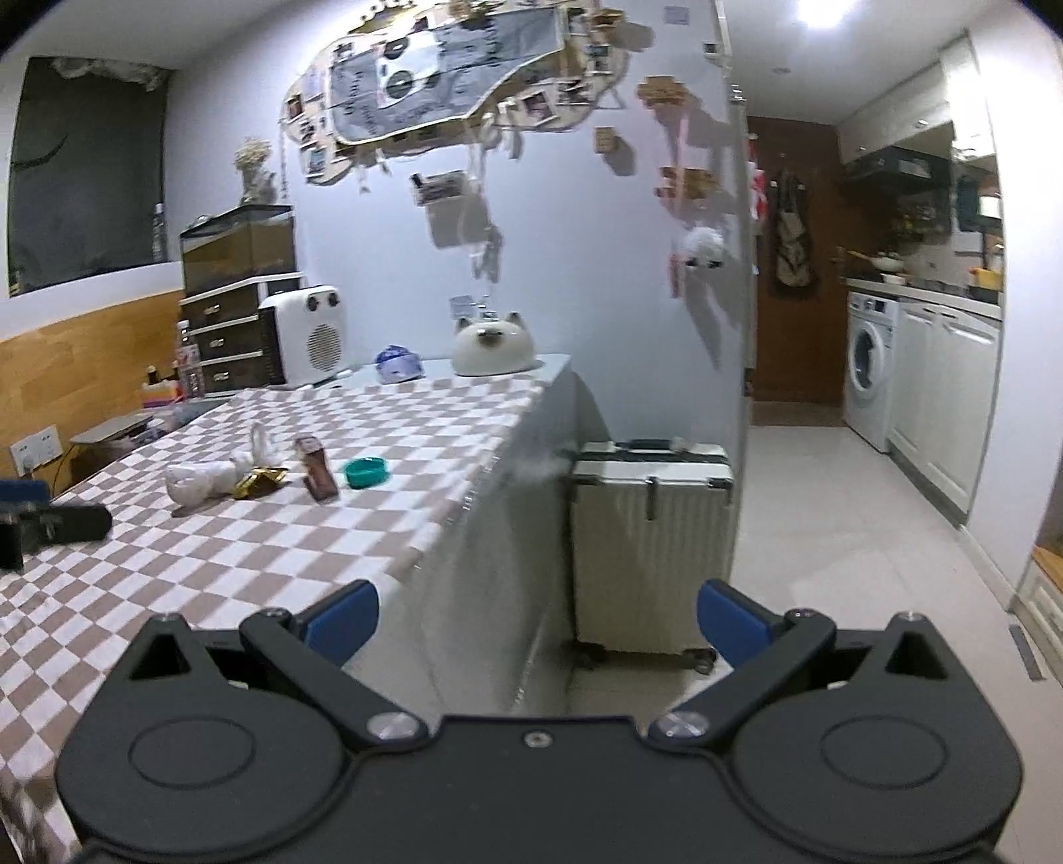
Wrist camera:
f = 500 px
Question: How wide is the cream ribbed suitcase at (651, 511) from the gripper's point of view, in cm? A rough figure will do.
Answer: around 34 cm

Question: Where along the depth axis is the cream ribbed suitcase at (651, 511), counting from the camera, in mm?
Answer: around 1003 mm

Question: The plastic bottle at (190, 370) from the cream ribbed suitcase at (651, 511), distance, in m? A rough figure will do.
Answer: around 1.24 m

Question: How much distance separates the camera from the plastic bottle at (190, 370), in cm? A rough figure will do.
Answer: around 109 cm

